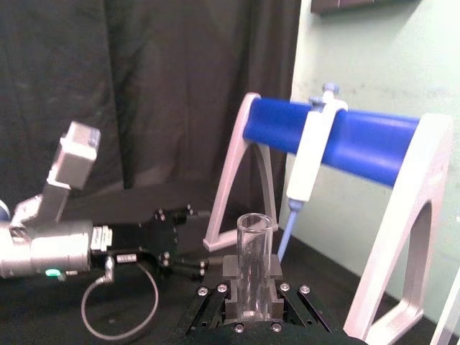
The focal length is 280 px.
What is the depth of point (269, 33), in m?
0.76
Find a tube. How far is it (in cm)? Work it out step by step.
Position in the image: (254, 226)
Edges: (238, 267), (270, 267)
Apparent span = 270 - 238 = 32 px
Actual span ≈ 1.6 cm
Distance = focal length · actual span / apparent span = 280 · 1.6 / 32 = 14.0 cm
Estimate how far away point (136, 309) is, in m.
0.38
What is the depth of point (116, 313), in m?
0.37
